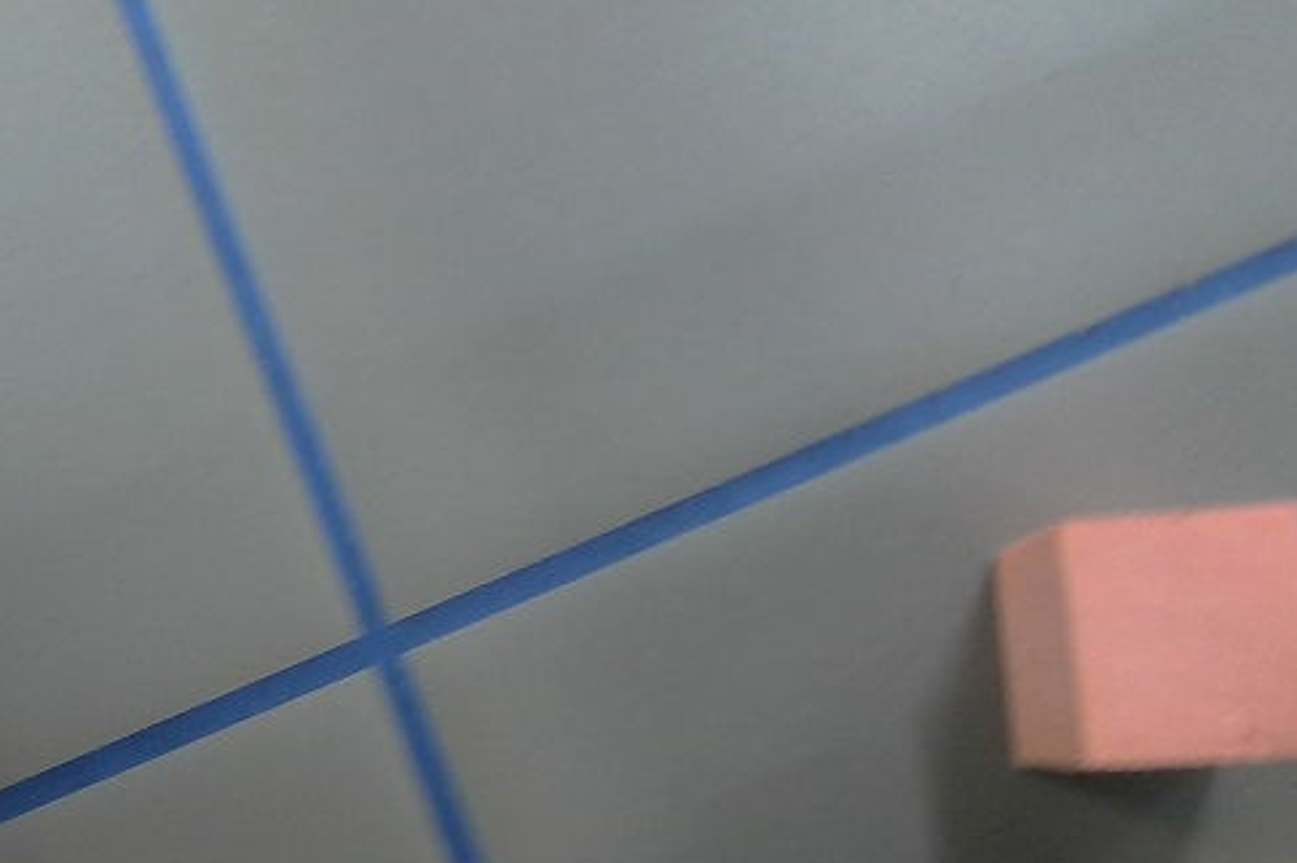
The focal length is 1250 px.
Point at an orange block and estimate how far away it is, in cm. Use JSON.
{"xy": [1161, 633], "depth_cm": 31.5}
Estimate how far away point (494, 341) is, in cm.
39.5
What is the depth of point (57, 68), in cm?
41.8
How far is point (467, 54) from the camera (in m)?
0.405
